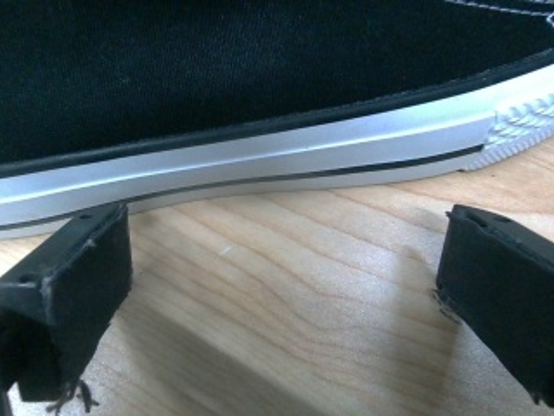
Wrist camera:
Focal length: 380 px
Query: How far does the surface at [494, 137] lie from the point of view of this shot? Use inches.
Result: 4.1 in
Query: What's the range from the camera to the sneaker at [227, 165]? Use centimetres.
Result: 9.1 cm
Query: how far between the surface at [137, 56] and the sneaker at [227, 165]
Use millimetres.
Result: 31 mm
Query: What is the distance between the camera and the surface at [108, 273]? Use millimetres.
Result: 75 mm
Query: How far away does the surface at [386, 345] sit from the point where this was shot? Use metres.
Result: 0.096 m
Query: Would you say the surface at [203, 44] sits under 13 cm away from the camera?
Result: yes
